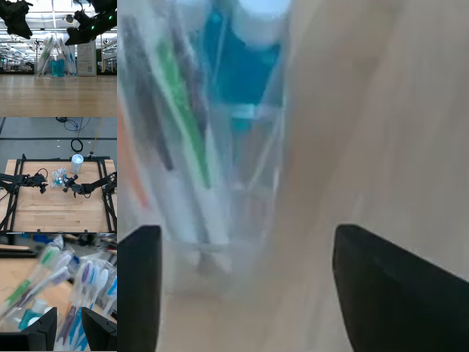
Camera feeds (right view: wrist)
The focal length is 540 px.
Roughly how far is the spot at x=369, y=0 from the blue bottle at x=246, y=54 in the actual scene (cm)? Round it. Around 16 centimetres
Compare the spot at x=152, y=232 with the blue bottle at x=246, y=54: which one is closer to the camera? The spot at x=152, y=232
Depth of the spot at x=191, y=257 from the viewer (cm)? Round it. Around 24 centimetres
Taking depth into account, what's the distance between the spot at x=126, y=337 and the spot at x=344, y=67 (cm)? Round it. Around 27 centimetres
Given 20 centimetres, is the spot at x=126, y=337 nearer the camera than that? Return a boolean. True
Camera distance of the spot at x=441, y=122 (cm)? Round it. Around 33 centimetres
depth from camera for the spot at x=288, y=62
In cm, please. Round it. Around 32 centimetres
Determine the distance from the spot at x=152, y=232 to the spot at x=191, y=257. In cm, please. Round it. Around 14 centimetres
